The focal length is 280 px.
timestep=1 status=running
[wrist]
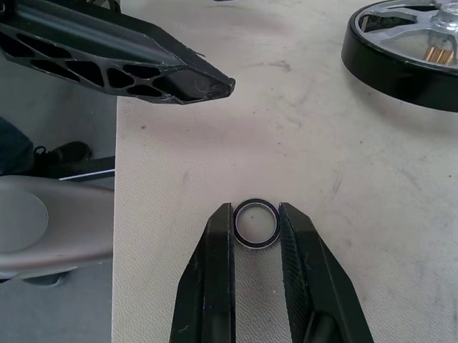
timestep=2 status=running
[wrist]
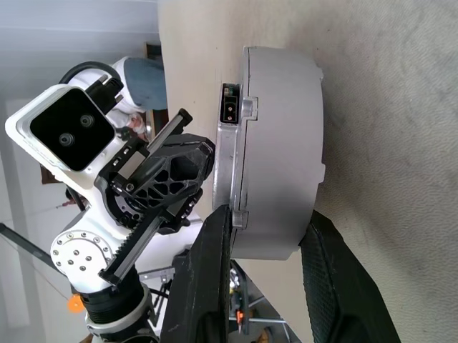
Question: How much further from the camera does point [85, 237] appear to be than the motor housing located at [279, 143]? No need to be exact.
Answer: Approximately 15 cm.

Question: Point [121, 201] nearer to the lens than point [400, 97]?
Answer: No.

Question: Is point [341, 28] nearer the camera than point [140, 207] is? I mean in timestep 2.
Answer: Yes.

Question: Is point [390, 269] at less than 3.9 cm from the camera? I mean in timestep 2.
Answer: No.

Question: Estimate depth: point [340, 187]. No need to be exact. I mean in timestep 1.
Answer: Approximately 11 cm.

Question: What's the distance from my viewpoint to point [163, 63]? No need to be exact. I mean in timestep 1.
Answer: Approximately 8 cm.

